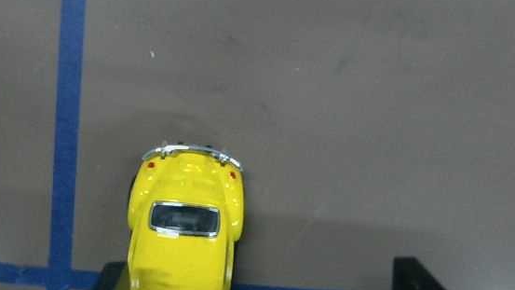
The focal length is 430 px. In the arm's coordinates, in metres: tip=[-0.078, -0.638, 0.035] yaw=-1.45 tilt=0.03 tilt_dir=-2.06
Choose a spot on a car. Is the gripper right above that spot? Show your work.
Car: at (185, 197)
Spot straight below the gripper: (251, 236)
Error right in the image ≈ -0.027 m
Error up in the image ≈ 0.026 m
Image right, in the arm's axes = (cos(yaw), sin(yaw)) = (cos(-1.45), sin(-1.45)) = (0.121, -0.993)
Image up, in the arm's axes = (-sin(yaw), cos(yaw)) = (0.993, 0.121)
Move = error right · image right + error up · image up = -0.027 · (0.121, -0.993) + 0.026 · (0.993, 0.121) = (0.023, 0.030) m
Goal = tip + move = (-0.078, -0.638) + (0.023, 0.030) = (-0.055, -0.608) m
Distance to move = √(0.023² + 0.030²) = 0.038 m
Lined up (within 0.02 m)? 0.038 ≥ 0.02, so no
